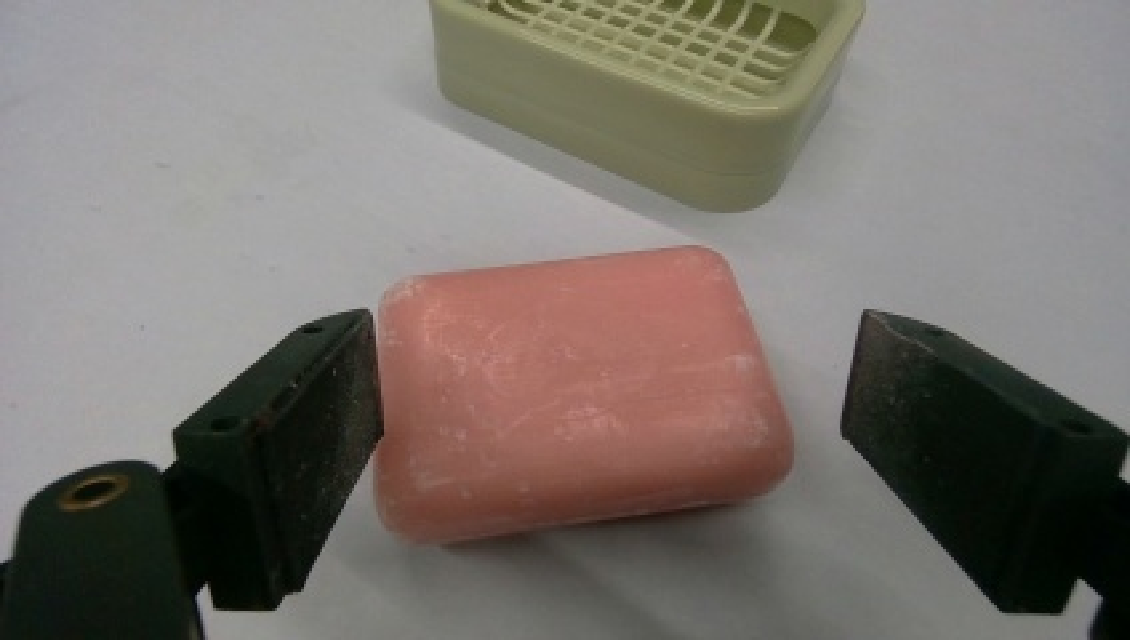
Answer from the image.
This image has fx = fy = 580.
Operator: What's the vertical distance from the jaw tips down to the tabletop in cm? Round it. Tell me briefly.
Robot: The fingertips are 3 centimeters off the tabletop.
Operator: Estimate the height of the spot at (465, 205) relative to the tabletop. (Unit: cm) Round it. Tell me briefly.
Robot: The spot at (465, 205) is 0 centimeters above the tabletop.
